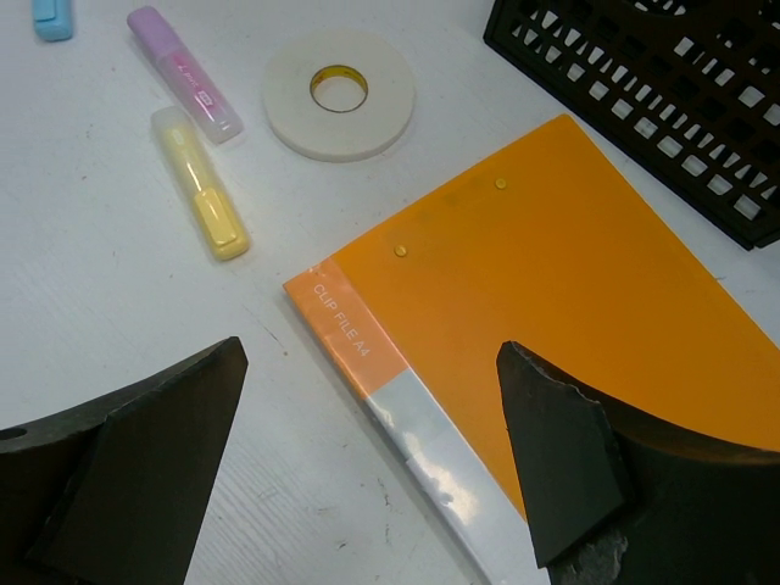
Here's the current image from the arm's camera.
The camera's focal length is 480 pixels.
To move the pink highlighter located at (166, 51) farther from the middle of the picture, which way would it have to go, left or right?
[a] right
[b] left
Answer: b
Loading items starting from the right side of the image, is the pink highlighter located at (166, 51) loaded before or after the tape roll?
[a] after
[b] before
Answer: a
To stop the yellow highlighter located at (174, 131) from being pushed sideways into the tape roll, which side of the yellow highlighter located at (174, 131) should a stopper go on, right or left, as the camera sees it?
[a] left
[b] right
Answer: b
